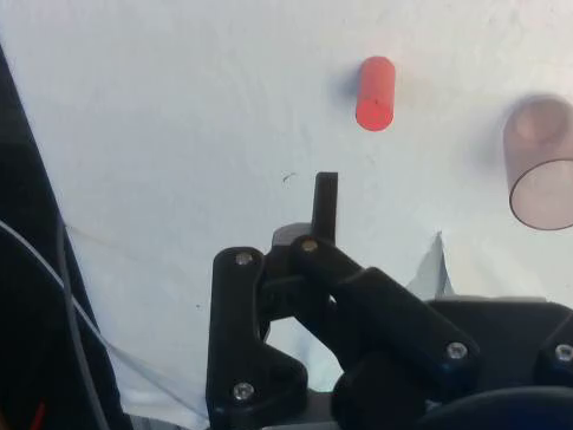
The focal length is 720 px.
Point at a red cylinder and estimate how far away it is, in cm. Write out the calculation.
Location: (376, 95)
Opposite edges: (357, 93), (394, 95)
Size in pixels = sqrt((394 - 357)^2 + (95 - 93)^2) = 37 px
Real size: about 2.7 cm
Depth = focal length * real size / size in pixels = 720 * 2.7 / 37 = 52.5 cm
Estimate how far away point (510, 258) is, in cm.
71.7
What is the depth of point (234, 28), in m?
0.55
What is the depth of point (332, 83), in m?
0.58
